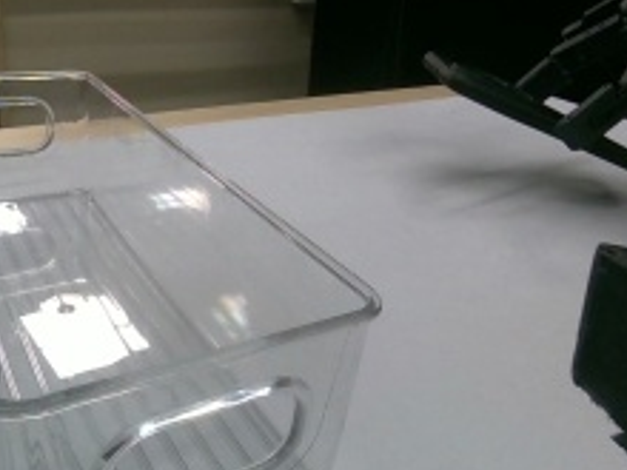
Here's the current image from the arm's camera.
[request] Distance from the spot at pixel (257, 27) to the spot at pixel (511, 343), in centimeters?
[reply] My estimate is 174.3 cm.
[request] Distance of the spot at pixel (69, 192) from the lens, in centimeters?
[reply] I'd say 35.3 cm.
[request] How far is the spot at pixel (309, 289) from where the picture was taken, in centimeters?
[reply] Close to 18.7 cm.
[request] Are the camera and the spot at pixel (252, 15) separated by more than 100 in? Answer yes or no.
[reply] No
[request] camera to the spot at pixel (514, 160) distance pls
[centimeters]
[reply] Depth: 52.1 cm.
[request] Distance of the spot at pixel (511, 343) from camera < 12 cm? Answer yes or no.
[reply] No
